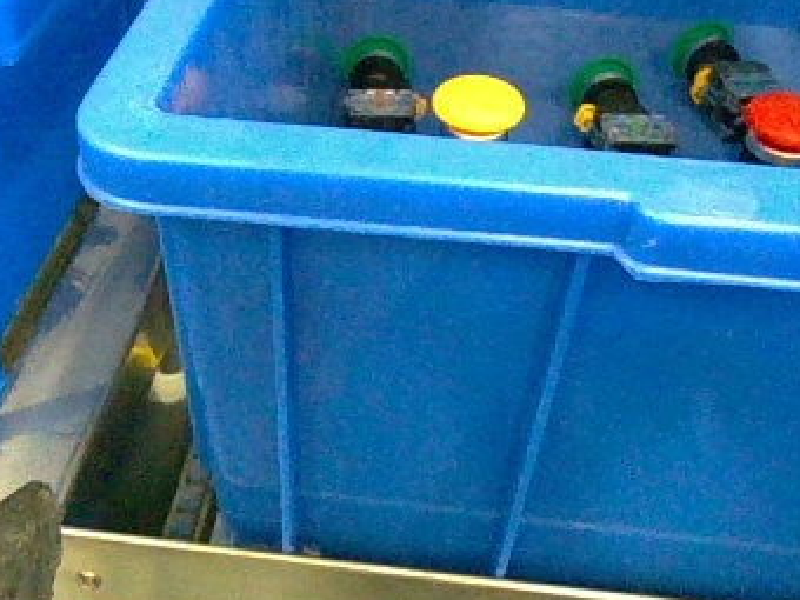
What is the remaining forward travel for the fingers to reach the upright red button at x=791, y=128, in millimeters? 379 mm
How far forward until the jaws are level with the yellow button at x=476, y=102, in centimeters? 36.9 cm
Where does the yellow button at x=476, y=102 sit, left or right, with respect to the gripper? right
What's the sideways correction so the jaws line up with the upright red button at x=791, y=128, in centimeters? 21.0 cm to the right
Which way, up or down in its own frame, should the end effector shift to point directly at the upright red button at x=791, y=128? down
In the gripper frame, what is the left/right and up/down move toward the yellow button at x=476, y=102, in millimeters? 49 mm to the right, 65 mm down
